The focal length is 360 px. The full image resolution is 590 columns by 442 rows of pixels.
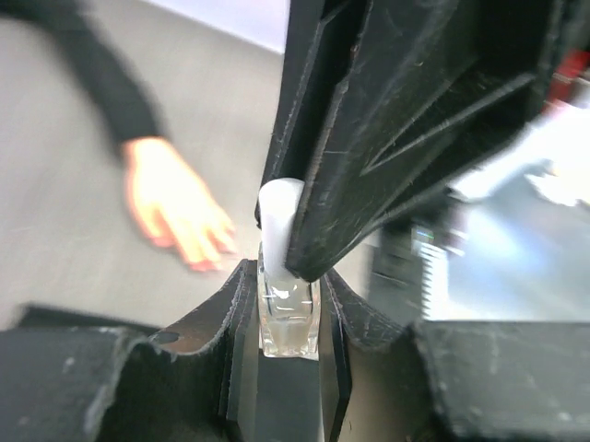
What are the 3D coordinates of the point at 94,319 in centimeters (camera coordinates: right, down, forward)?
(-22.6, 10.8, 40.2)

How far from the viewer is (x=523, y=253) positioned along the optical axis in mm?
621

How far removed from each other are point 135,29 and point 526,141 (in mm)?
573

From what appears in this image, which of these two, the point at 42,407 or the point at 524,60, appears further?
the point at 524,60

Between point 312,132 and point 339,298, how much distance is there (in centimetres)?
4.6

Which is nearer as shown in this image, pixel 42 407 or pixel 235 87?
pixel 42 407

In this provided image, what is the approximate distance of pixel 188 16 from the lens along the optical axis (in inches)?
23.98

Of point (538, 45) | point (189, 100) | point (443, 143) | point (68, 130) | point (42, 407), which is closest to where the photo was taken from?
point (42, 407)

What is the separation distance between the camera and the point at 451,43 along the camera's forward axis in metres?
0.078

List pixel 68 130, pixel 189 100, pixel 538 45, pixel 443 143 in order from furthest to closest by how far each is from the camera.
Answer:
pixel 189 100
pixel 68 130
pixel 443 143
pixel 538 45

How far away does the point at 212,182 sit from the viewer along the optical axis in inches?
20.01

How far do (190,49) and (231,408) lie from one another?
0.621 m

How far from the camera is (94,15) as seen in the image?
55.5 cm

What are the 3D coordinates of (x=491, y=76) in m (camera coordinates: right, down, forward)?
(0.047, -0.035, 0.087)

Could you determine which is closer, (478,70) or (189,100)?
(478,70)

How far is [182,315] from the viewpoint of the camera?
43.4cm

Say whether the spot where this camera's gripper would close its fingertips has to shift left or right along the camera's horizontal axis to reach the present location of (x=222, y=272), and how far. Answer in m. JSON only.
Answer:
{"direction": "left", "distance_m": 0.091}

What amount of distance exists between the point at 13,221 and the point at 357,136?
1.584ft

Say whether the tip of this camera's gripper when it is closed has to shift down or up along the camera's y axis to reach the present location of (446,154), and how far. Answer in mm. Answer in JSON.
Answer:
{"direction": "up", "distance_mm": 38}

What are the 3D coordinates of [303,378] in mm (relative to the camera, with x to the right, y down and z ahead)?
(10, 189, 439)

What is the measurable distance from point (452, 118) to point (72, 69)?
0.585 metres

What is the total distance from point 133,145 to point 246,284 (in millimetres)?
407

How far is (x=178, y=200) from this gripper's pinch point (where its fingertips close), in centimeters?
33.4

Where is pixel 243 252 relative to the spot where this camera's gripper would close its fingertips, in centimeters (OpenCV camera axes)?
(-6.6, 2.2, 33.6)

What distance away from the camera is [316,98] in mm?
93

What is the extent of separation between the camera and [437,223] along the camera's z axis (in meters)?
0.583

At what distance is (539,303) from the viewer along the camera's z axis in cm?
59.2
